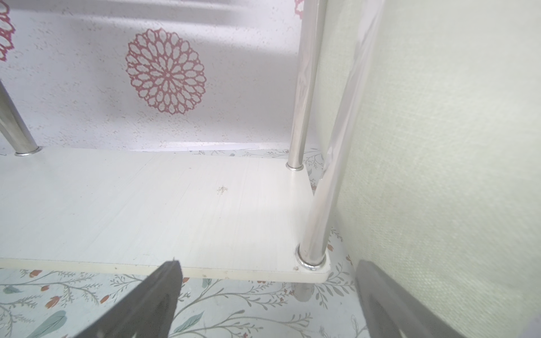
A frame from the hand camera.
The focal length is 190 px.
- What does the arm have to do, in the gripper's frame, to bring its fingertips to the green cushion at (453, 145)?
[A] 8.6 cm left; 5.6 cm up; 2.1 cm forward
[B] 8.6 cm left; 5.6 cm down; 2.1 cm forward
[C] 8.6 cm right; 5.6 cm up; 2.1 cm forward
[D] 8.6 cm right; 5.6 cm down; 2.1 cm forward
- C
